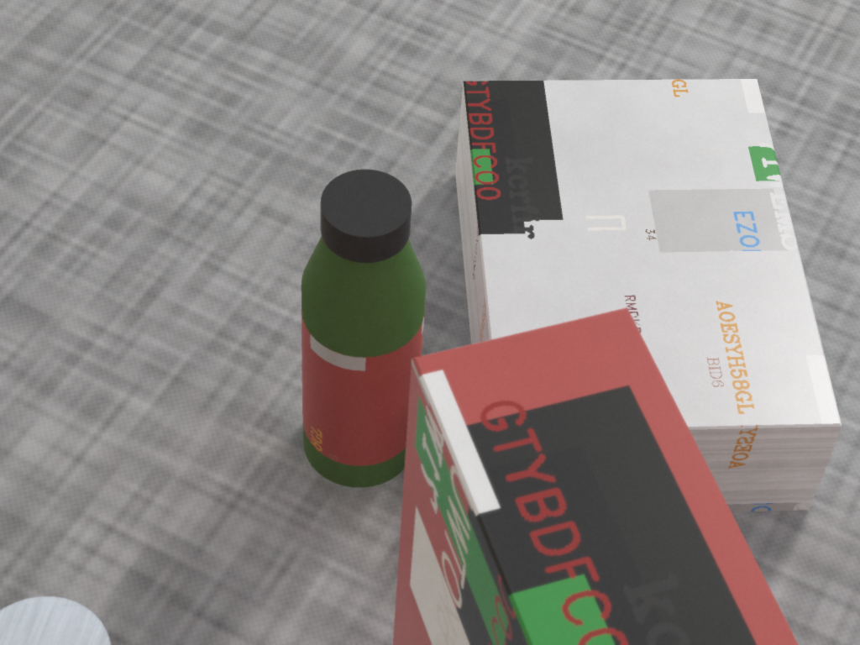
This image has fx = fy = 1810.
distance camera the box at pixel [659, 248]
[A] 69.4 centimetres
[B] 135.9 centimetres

A

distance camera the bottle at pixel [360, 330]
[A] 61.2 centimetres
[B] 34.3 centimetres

A

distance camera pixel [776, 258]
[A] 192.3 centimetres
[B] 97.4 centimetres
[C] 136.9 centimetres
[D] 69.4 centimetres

D

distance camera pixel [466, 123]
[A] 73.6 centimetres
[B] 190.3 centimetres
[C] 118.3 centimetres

A

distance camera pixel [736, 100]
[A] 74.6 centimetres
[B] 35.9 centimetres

A

